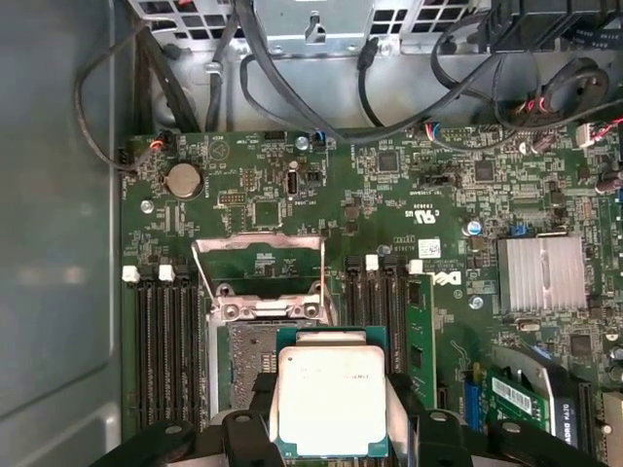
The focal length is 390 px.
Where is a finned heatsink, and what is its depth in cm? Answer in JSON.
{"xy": [541, 272], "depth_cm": 21.7}
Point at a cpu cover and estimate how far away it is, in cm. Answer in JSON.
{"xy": [259, 260], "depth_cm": 23.0}
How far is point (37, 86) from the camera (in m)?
0.168
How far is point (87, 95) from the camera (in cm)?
20.3
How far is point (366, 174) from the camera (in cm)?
23.3
